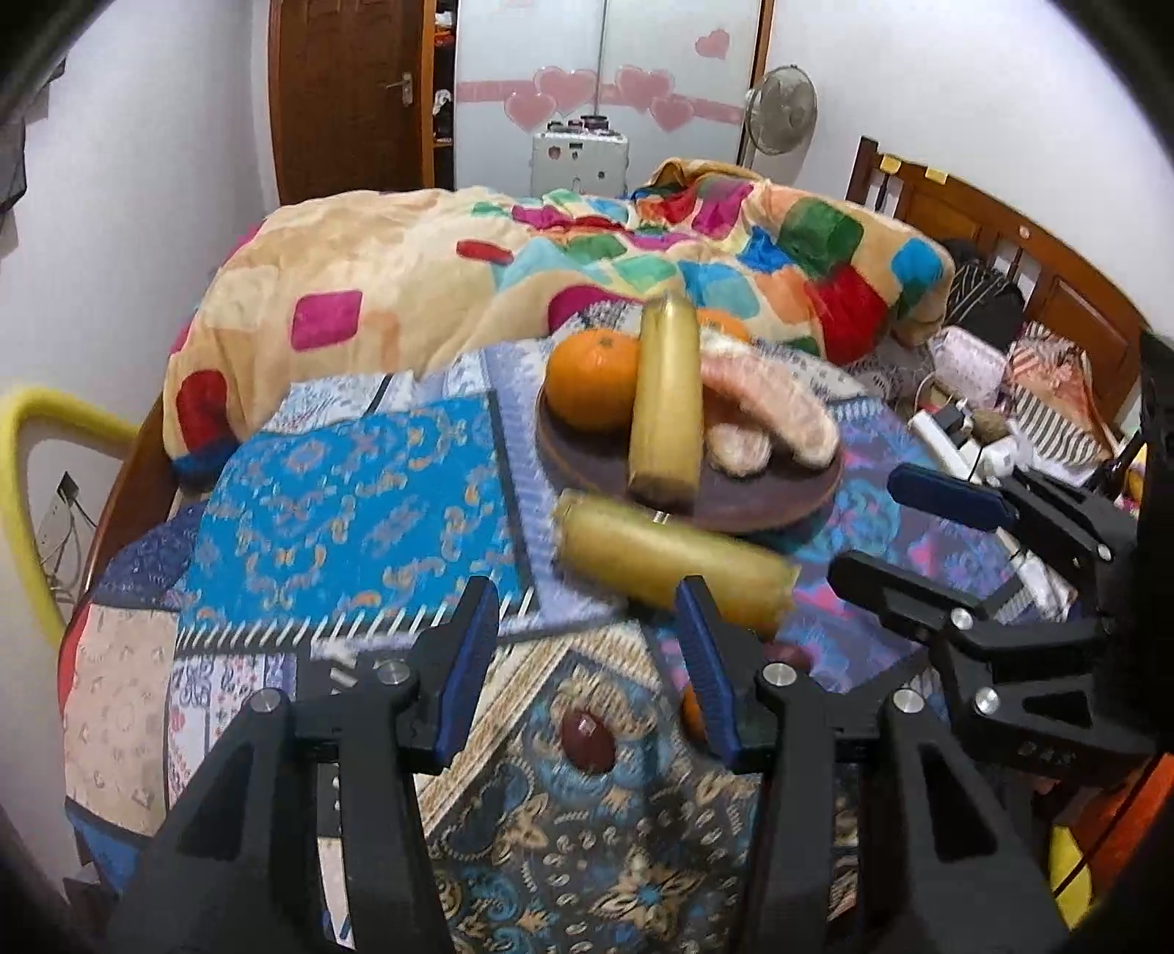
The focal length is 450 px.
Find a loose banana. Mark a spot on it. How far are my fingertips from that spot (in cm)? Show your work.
Where the fingertips would meet: at (587, 590), depth ≈ 13.1 cm
Loose banana: at (672, 562), depth ≈ 18.0 cm
Ahead = object depth − fingertip depth = 18.0 − 13.1 = 4.9 cm
Right of the fingertips ≈ 3.5 cm
Down from the fingertips ≈ 0.2 cm
Total distance = √(ahead² + right² + down²) = √(4.9² + 3.5² + 0.2²) = 6.0 cm
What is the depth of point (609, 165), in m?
1.39
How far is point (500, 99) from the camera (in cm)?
138.4
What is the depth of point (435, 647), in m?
0.09
